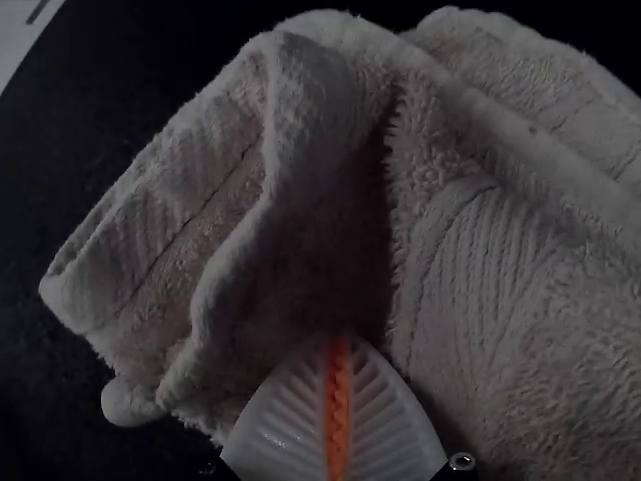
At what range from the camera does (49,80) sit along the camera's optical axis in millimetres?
329

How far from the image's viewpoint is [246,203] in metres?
0.124

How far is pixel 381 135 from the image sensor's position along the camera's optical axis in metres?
0.125

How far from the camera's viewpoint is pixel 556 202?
11.4 centimetres

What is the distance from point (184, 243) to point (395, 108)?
0.189 feet

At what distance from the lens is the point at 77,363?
0.196 metres

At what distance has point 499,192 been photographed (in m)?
0.115

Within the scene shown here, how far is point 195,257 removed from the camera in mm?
124

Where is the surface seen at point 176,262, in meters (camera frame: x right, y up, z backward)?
(-0.035, -0.003, -0.125)

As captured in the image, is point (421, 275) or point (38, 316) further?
point (38, 316)

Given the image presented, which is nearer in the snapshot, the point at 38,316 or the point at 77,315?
the point at 77,315

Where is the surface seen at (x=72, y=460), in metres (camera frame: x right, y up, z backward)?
(-0.101, -0.083, -0.182)

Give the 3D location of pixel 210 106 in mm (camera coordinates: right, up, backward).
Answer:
(-27, 33, -123)

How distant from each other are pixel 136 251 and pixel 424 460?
0.081 metres

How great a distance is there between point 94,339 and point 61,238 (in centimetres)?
12.9

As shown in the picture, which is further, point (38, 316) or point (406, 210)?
point (38, 316)

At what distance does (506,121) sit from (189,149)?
7.4 centimetres

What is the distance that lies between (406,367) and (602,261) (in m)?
0.050

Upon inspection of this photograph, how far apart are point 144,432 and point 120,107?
0.517 feet

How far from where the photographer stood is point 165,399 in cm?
12.3

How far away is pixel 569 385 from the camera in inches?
3.83
